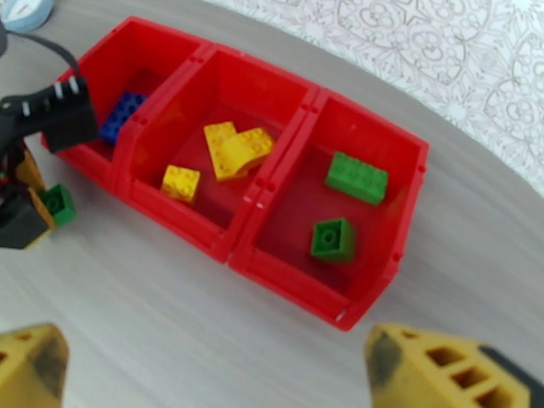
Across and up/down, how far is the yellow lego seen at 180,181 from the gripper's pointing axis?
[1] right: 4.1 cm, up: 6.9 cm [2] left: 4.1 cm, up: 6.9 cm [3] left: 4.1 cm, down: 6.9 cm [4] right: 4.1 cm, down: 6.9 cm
3

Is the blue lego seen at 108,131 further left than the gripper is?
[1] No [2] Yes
2

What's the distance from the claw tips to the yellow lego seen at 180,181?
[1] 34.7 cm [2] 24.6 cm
2

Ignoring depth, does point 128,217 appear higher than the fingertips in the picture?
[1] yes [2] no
1

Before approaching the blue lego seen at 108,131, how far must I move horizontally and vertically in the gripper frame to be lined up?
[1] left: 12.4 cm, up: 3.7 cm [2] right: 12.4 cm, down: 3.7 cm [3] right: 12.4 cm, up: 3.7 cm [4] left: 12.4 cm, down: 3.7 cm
4

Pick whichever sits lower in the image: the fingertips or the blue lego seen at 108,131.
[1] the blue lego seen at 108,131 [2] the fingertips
2

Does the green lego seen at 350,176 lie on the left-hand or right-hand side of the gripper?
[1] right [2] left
1

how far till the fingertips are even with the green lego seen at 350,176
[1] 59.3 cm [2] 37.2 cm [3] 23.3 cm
3

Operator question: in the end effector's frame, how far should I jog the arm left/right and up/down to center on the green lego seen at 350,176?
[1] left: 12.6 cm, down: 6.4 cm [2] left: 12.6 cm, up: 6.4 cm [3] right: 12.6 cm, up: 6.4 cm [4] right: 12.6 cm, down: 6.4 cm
4

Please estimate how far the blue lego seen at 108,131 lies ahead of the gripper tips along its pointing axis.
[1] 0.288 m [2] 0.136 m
1

